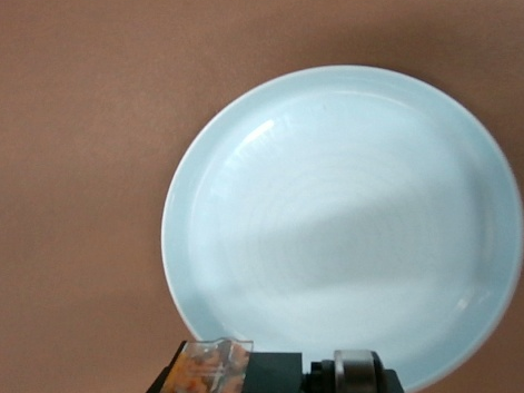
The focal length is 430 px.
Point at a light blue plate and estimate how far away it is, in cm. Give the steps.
Position in the image: (343, 209)
Endpoints: (174, 174), (521, 261)
Span in pixels = sqrt((521 - 174)^2 + (261 - 174)^2) = 358 px
Real span ≈ 18.1 cm
Depth = focal length * real span / span in pixels = 430 * 18.1 / 358 = 21.7 cm
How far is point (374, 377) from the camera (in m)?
0.126
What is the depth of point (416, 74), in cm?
21.1
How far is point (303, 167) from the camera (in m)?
0.221
